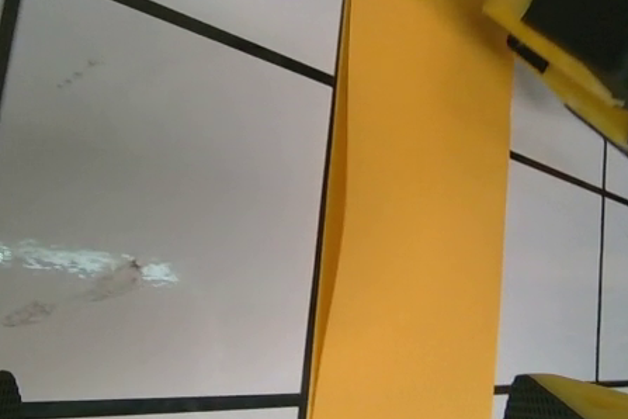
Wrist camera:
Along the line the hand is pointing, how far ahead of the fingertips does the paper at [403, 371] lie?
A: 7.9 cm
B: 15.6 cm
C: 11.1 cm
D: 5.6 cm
A
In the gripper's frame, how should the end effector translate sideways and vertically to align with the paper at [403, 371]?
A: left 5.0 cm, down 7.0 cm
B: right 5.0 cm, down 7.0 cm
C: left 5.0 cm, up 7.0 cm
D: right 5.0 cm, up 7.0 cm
B
